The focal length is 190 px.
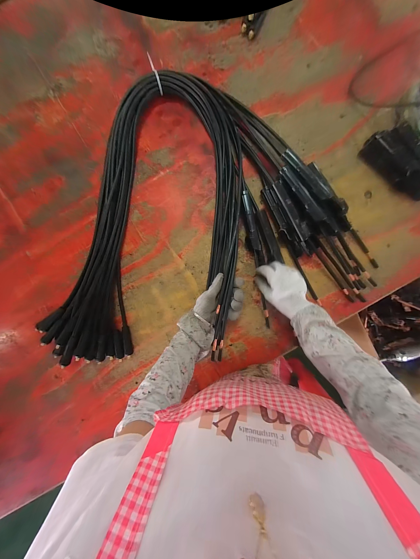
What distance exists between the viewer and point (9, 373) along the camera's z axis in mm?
473

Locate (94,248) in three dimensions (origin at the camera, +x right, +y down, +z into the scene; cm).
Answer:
(-27.9, -7.5, 44.9)

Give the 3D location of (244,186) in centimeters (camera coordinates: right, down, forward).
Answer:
(8.9, -23.8, 47.5)

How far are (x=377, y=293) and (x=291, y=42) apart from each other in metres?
0.693

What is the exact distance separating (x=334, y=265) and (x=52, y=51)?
36.73 inches

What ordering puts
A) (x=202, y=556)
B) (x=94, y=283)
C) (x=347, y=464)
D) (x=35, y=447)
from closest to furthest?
(x=202, y=556) → (x=347, y=464) → (x=94, y=283) → (x=35, y=447)

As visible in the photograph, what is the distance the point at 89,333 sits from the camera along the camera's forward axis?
1.455ft

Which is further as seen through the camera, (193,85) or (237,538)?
(193,85)

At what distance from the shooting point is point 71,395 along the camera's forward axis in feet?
1.612

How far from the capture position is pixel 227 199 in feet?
1.538

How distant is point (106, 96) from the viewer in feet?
1.629

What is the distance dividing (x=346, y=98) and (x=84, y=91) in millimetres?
686

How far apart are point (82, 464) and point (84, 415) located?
0.366 m

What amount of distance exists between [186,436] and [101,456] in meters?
0.109

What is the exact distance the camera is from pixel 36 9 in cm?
50.0

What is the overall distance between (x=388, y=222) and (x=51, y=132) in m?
0.901

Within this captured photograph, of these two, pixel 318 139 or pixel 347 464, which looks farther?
pixel 318 139

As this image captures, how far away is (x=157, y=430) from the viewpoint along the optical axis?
212 millimetres

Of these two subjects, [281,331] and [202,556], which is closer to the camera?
[202,556]

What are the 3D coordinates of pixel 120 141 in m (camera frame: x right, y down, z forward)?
(-0.216, -0.336, 0.450)

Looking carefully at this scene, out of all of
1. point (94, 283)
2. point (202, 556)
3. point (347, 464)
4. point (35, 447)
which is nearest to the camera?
point (202, 556)

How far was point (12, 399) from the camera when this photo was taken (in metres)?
0.485

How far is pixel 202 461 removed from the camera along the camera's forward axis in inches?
7.04
